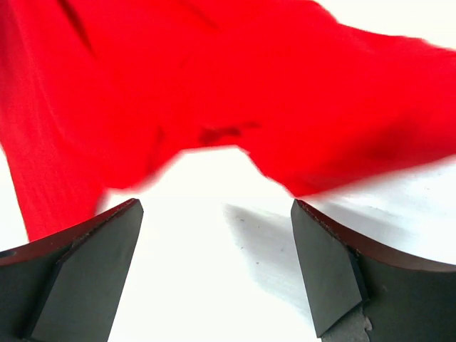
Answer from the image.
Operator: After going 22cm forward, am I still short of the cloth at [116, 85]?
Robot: nope
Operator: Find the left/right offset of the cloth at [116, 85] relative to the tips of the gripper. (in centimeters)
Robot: 9.5 left
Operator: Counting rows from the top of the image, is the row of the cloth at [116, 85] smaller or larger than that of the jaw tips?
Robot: smaller
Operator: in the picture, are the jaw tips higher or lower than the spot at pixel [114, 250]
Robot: higher
